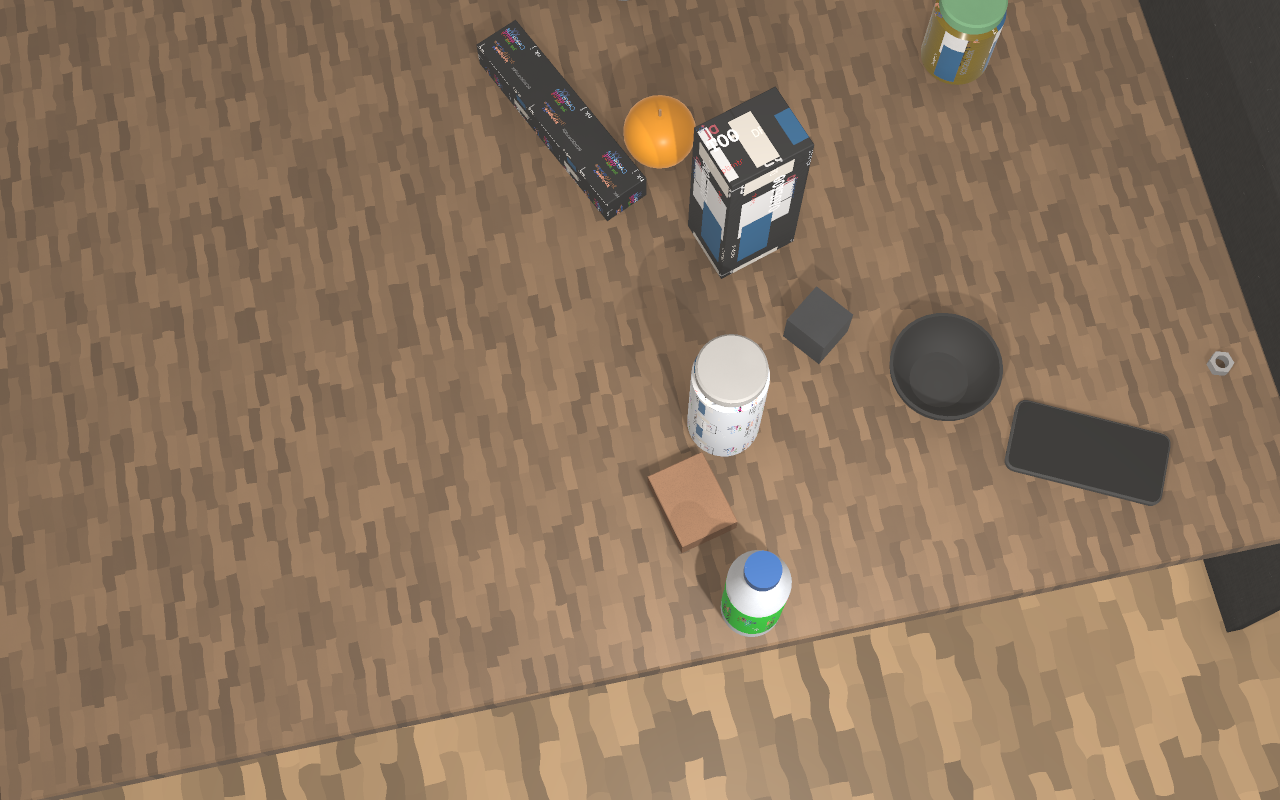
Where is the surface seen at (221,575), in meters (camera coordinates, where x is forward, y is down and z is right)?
(1.400, 0.155, -0.369)

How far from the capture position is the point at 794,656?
6.515 ft

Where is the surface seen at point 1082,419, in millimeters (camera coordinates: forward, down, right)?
(1435, 18, 400)

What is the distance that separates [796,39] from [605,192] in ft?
0.870

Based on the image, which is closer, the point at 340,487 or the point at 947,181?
the point at 340,487

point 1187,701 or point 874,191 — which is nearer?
point 874,191

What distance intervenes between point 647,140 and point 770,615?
1.520 feet

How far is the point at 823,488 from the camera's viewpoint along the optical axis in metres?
1.424

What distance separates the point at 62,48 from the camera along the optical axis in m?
1.567

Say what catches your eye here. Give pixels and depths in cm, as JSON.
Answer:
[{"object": "bowl", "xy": [945, 367], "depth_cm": 145.6}, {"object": "box", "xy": [748, 181], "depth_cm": 131.1}]

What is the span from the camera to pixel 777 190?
136.3 centimetres

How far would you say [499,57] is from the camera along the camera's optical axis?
1.521 meters

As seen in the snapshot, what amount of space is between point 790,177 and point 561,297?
0.258 meters

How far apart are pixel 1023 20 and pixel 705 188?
424 mm

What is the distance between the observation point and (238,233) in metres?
1.504

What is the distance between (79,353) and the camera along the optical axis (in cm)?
146.6

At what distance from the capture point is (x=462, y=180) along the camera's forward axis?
59.88 inches
